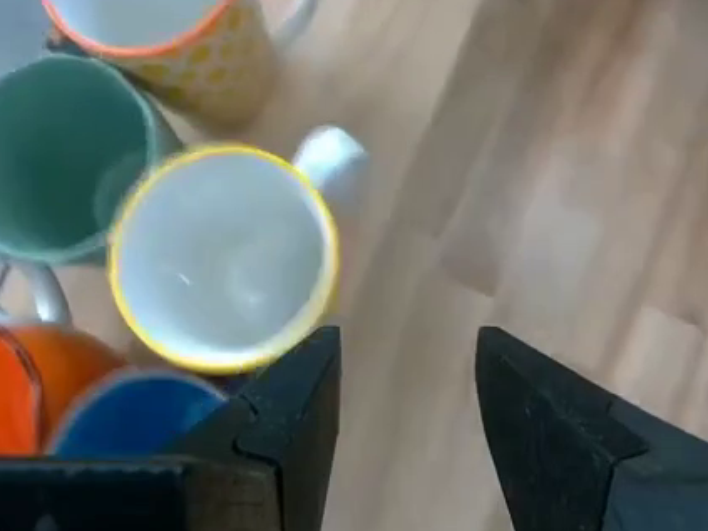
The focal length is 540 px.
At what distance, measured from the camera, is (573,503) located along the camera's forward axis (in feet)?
0.226

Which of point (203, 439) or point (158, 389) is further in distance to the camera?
point (158, 389)

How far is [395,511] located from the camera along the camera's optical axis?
0.327m

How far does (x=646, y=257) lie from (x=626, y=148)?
0.233 feet

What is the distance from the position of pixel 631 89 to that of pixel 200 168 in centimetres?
28.8

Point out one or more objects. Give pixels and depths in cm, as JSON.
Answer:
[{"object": "blue mug", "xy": [138, 412], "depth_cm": 21.4}, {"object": "teal-green mug", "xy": [46, 161], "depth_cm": 26.3}, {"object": "yellow-rimmed white mug", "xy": [225, 257], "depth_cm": 22.4}]

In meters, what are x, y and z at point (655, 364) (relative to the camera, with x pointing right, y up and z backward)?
(0.183, -0.060, -0.324)

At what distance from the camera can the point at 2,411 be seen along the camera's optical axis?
211mm

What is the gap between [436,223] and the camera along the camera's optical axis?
34.6 centimetres

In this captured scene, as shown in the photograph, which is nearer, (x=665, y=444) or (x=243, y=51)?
(x=665, y=444)

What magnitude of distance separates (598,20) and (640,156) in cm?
9.6

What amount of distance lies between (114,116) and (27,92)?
0.041 metres

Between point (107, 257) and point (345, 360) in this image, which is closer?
point (107, 257)

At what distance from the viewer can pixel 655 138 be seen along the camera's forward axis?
340mm

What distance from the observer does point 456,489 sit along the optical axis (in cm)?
32.6

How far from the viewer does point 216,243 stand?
222mm

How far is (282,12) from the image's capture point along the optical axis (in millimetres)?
322

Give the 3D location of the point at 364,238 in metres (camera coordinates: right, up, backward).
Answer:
(0.006, 0.015, -0.303)
